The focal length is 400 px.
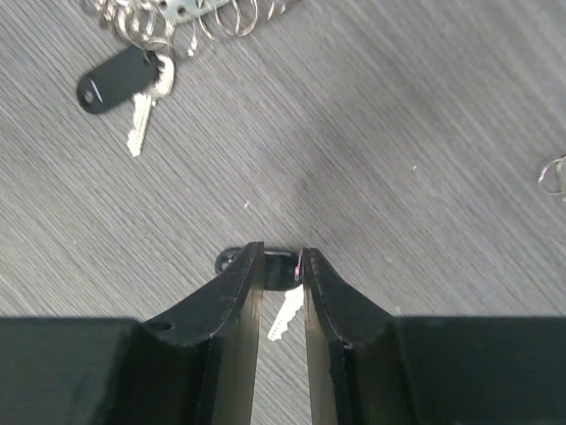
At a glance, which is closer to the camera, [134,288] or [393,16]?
[393,16]

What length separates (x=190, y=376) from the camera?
0.05 meters

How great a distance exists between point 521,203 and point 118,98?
204mm

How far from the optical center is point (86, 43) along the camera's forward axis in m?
0.20

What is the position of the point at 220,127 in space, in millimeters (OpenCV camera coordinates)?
(-31, -42, 199)

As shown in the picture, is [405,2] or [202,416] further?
[405,2]

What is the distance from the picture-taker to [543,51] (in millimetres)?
173

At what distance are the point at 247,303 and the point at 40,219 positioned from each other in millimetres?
181

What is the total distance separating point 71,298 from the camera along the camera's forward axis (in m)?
0.23

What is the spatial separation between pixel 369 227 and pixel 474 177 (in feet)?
0.18

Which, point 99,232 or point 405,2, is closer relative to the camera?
point 405,2

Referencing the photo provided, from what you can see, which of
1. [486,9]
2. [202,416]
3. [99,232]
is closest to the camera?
[202,416]

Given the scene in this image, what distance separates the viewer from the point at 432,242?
0.20 meters

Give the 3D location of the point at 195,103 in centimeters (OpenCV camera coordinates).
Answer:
(-4.4, -5.4, 19.8)

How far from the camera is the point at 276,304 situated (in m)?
0.22

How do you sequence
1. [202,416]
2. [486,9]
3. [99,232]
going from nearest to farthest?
[202,416] → [486,9] → [99,232]

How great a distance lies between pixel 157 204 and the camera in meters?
0.21

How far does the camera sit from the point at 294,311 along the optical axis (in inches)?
8.44

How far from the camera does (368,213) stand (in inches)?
7.82

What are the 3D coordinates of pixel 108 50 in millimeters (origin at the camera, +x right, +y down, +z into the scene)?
(-87, -81, 198)

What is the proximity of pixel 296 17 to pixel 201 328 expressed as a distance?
0.521 ft

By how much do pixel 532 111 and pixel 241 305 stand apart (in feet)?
0.55

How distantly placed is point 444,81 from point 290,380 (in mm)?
176
